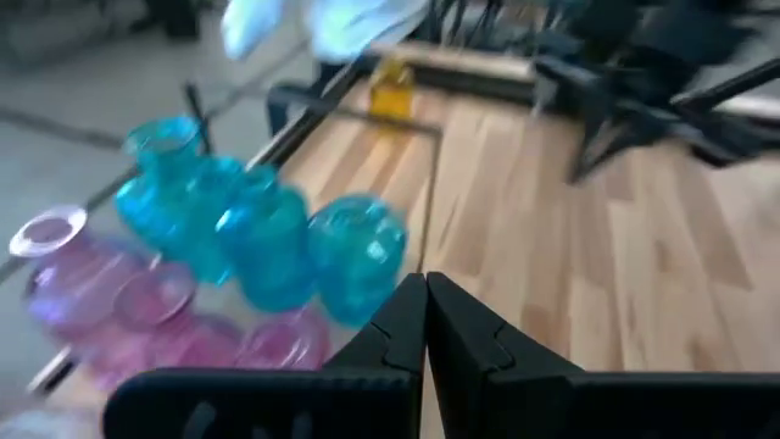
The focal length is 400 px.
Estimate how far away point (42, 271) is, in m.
0.19
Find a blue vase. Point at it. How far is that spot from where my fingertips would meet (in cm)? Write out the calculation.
Where the fingertips would meet: at (429, 292), depth ≈ 11.0 cm
Blue vase: at (356, 227), depth ≈ 24.9 cm
Forward = object depth - fingertip depth = 24.9 - 11.0 = 13.9 cm
Right of the fingertips ≈ -3.3 cm
Down from the fingertips ≈ -1.6 cm
Straight-line distance = √(forward² + right² + down²) = √(13.9² + (-3.3)² + (-1.6)²) = 14.4 cm
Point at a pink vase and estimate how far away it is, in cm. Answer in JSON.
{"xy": [88, 262], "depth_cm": 19.1}
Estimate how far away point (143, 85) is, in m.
2.49
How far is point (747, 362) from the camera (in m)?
0.34
